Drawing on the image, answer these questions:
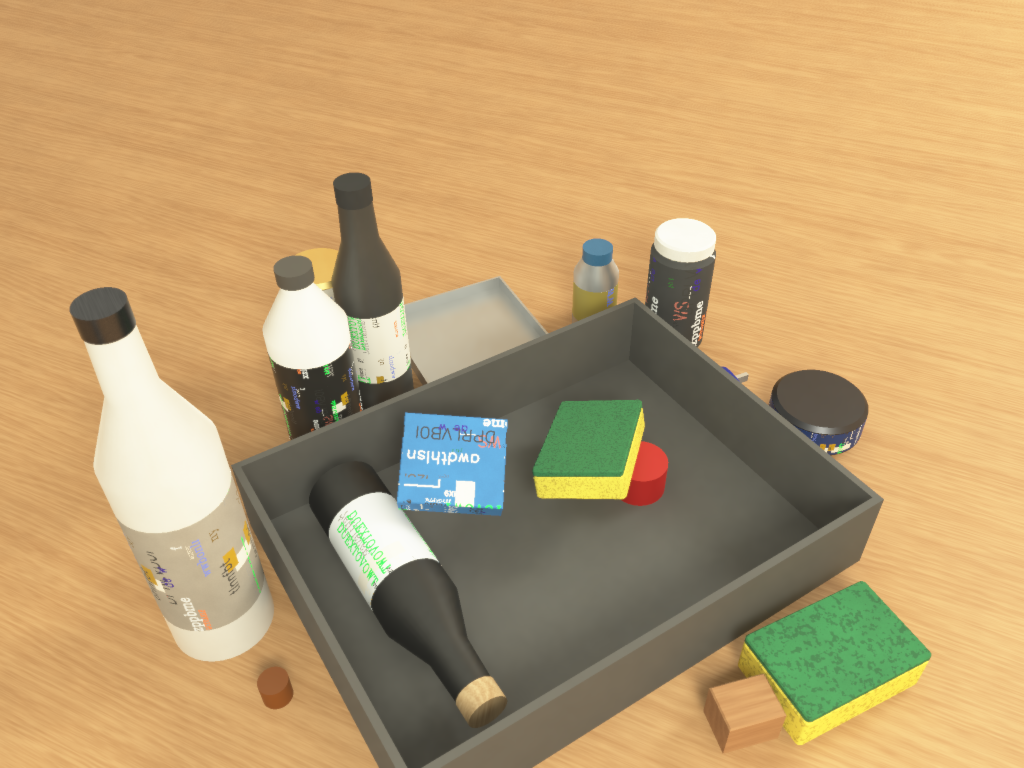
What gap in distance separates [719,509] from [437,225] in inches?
20.63

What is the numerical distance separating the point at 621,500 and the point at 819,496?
16.0cm

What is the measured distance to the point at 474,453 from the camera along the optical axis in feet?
2.279

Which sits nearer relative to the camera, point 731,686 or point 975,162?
point 731,686

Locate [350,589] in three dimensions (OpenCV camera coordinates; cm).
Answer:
(-12.6, 16.1, 71.0)

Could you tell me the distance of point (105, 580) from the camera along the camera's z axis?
723 mm

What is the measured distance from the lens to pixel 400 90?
4.551ft

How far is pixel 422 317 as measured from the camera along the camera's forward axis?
0.964 meters

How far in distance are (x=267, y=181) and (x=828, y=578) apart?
0.851 meters

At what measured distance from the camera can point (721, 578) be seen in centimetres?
71.3

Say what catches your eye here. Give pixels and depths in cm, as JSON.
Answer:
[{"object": "bottle", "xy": [309, 351], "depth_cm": 72.5}, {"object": "box", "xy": [452, 464], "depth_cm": 69.1}]

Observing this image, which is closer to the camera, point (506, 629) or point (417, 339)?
point (506, 629)

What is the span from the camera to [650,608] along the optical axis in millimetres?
693

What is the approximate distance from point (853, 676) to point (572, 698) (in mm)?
194

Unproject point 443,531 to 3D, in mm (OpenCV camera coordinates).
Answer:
(-57, 122, 751)

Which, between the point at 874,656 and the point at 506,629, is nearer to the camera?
the point at 874,656

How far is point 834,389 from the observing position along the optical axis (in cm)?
82.5

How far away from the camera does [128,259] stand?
105.8 cm
